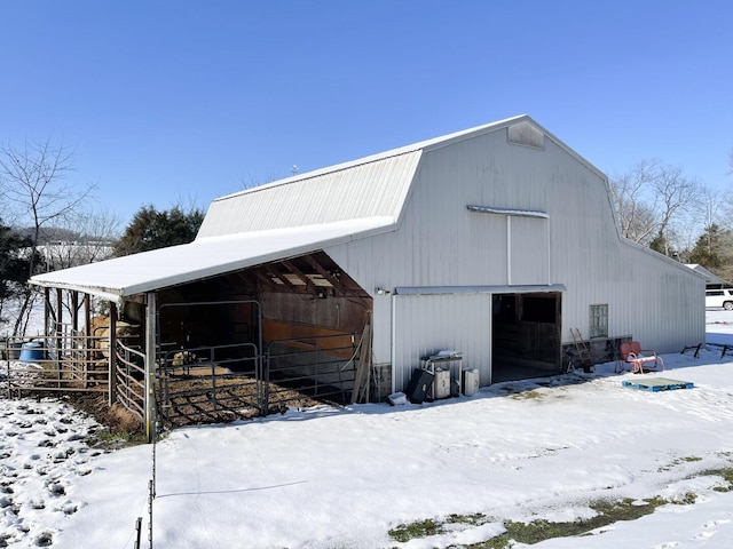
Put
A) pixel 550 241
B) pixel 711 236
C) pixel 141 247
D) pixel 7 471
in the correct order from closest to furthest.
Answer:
pixel 7 471, pixel 550 241, pixel 141 247, pixel 711 236

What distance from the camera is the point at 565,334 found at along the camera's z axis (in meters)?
14.0

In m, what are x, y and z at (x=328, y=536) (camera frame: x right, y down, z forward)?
(-0.36, 2.48, 5.08)

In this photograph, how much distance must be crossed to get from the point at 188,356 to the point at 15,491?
930 centimetres

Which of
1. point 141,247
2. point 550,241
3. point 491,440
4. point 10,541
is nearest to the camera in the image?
point 10,541

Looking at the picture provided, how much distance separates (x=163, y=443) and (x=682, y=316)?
15786 millimetres

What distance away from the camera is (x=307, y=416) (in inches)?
367

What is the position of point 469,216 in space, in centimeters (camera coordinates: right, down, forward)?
(226, -128, 1191)

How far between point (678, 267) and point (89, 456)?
16.4 meters

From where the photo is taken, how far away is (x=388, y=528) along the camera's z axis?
17.2 ft

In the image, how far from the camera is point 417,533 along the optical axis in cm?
518

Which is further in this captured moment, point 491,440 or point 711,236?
point 711,236

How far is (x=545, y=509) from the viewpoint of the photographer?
5.76 meters

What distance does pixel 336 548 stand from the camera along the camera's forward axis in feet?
16.0

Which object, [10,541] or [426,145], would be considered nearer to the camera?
[10,541]

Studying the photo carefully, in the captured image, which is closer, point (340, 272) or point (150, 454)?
point (150, 454)

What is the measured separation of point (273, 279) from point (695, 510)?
34.2ft

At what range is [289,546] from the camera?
490 centimetres

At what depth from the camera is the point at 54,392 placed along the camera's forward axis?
11352 mm

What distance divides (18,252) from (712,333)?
29.0m

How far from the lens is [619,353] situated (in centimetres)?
1513

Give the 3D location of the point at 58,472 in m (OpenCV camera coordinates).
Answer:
(-3.77, 2.44, 6.61)

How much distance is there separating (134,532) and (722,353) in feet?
57.2
